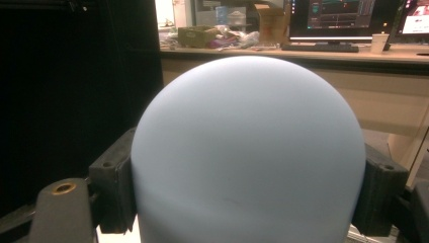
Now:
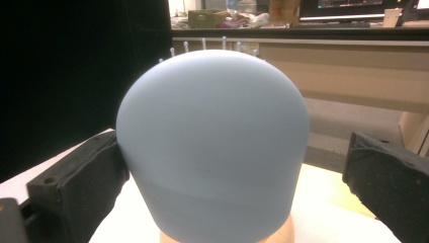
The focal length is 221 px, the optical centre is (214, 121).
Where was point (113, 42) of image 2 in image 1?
[99, 62]
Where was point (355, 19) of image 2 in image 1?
[343, 41]
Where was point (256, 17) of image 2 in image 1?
[246, 35]
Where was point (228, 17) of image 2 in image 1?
[218, 35]
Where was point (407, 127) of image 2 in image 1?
[396, 146]
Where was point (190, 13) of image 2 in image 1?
[180, 30]
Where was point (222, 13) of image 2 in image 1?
[212, 31]
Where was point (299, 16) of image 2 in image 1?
[289, 36]
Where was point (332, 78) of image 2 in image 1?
hidden
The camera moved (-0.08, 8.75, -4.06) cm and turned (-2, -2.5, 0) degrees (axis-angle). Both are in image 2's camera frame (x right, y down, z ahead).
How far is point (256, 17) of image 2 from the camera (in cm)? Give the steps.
Same point in image 1: (246, 35)
Lens distortion: small
Corrected for the turn = (246, 35) rotated by (2, 2.5, 0) degrees = (256, 25)
Shift in y = 25 - 17 = 8 px, too small to triangulate
Depth: about 170.5 cm
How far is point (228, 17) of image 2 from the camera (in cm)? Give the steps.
Same point in image 1: (218, 35)
Lens distortion: small
Corrected for the turn = (218, 35) rotated by (2, 2.5, 0) degrees = (228, 26)
Shift in y = 26 - 17 = 9 px, too small to triangulate
Depth: about 176.0 cm
